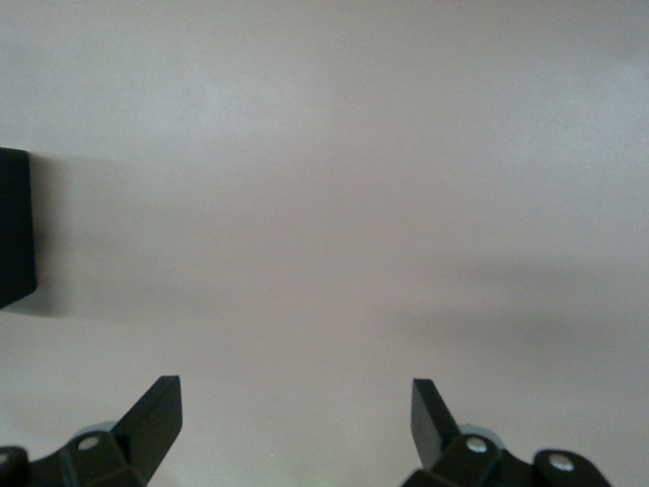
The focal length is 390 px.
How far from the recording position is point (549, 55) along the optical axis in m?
0.49

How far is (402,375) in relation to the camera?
589 mm

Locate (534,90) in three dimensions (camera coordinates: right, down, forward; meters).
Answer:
(0.264, -0.196, 0.495)

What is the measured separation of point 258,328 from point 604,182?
0.52 metres

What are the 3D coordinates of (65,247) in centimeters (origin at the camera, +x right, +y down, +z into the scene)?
(-40.5, 0.3, 60.2)

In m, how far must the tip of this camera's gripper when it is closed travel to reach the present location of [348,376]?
0.46

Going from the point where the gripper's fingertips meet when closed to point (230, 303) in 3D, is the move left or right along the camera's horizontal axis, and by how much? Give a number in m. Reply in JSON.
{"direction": "left", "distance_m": 0.135}

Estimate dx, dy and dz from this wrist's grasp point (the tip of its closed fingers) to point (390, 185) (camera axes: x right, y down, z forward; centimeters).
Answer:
(9.8, -14.1, 37.2)

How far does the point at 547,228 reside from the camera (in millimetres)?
527

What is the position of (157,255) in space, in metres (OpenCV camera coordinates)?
(-0.255, 0.015, 0.589)

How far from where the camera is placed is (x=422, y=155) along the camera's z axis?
20.64 inches

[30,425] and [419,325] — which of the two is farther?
[30,425]

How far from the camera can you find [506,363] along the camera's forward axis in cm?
56.8

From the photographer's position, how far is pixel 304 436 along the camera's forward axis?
0.63m

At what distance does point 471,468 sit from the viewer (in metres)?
0.10

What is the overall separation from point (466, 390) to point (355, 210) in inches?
12.44

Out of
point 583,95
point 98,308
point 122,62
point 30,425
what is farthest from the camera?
point 30,425

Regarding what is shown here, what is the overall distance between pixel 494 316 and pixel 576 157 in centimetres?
23.7

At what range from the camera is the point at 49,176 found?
0.58m

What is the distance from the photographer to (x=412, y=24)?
494 mm

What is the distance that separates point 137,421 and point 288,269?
0.46m

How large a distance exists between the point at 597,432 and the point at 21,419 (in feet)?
3.06

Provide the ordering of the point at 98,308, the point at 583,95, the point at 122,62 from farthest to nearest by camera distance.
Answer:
1. the point at 98,308
2. the point at 122,62
3. the point at 583,95

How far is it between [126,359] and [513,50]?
71.9 cm

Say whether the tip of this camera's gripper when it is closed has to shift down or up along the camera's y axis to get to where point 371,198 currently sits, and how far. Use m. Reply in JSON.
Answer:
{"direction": "up", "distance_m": 0.124}

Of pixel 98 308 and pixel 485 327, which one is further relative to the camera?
pixel 98 308

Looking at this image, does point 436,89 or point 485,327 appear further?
point 485,327
